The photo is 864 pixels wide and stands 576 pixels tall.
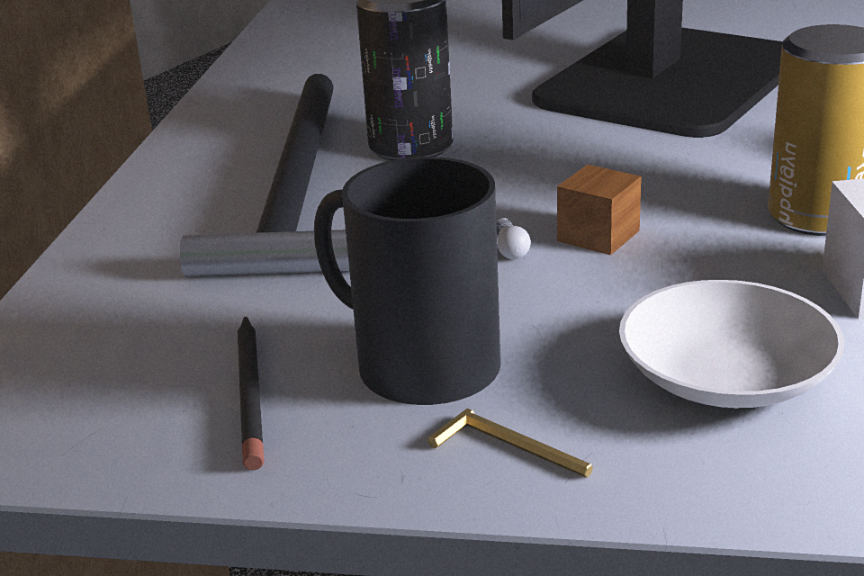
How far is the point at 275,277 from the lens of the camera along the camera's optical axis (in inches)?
31.45

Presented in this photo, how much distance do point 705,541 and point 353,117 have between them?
570mm

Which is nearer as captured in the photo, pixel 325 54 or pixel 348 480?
pixel 348 480

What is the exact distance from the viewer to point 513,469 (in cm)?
61.3

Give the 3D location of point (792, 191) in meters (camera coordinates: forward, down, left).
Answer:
(0.801, -0.062, -0.231)

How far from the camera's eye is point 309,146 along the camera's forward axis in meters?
0.930

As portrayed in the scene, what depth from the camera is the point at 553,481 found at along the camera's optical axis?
1.979 ft

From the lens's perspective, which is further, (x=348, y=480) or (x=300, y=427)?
(x=300, y=427)

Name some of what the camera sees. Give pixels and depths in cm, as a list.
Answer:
- pen (249, 397): 66.2 cm
- bowl (731, 342): 69.6 cm

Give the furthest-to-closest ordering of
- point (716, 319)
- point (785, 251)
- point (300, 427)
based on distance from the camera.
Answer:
point (785, 251) → point (716, 319) → point (300, 427)

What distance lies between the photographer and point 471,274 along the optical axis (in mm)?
637

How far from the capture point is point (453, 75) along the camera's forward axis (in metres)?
1.111

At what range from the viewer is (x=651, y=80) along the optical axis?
1.044 m

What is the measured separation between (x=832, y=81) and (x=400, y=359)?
32.1 centimetres

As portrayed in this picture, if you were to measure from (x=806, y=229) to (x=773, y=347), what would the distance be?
0.148 m

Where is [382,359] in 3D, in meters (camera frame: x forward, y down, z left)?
(0.660, 0.038, 0.026)

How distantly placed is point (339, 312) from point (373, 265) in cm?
12.7

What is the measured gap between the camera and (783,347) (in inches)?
26.94
